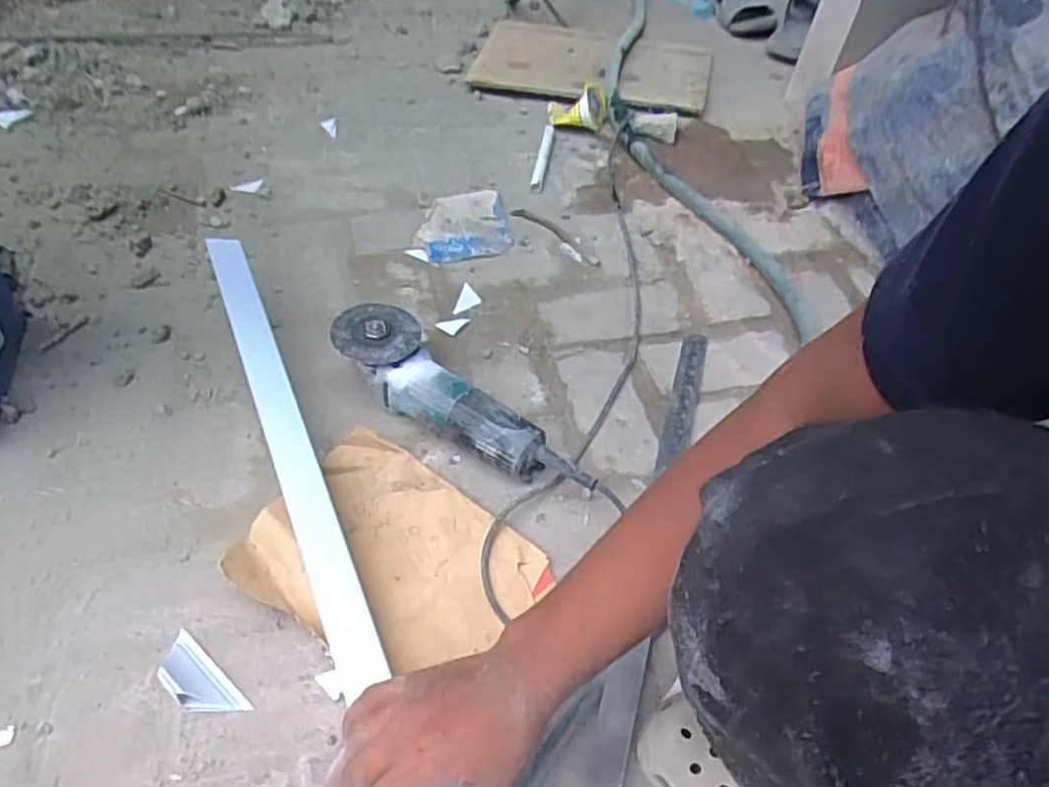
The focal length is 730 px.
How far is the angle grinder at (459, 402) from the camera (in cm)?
77.7
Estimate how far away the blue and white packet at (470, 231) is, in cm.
102.2
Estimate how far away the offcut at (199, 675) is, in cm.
63.5
